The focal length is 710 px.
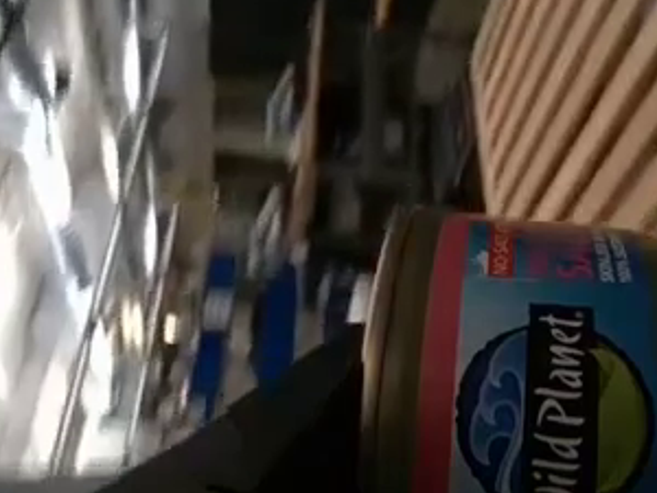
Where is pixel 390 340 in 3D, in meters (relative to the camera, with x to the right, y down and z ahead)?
(0.009, 0.013, 0.101)

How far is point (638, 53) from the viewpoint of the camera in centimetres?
25.0

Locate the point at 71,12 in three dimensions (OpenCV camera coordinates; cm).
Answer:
(-146.7, -137.5, 450.0)

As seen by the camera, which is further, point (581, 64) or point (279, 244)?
point (279, 244)

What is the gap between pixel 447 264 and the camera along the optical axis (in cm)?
10.5

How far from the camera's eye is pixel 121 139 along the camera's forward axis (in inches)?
182.27

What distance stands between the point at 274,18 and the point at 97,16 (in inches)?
41.92

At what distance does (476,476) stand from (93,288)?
4794 millimetres

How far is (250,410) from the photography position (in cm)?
7.9

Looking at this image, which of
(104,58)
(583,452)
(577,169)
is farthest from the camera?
(104,58)

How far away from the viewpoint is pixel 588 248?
107 millimetres

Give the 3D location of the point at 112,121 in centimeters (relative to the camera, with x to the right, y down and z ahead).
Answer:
(-126.0, -75.5, 459.9)

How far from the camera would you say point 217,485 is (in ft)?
0.21

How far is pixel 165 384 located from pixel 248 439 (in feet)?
15.60

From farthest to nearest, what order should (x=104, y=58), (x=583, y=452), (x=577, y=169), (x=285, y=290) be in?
(x=104, y=58)
(x=285, y=290)
(x=577, y=169)
(x=583, y=452)

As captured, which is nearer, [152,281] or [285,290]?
[285,290]

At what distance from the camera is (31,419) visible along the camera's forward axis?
4.61 m

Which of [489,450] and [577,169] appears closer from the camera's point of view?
[489,450]

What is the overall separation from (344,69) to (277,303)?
1292mm

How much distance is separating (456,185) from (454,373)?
2.35 metres

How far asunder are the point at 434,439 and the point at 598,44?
0.791 feet

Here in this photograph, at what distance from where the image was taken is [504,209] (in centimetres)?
39.7

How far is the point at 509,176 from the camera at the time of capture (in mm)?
387
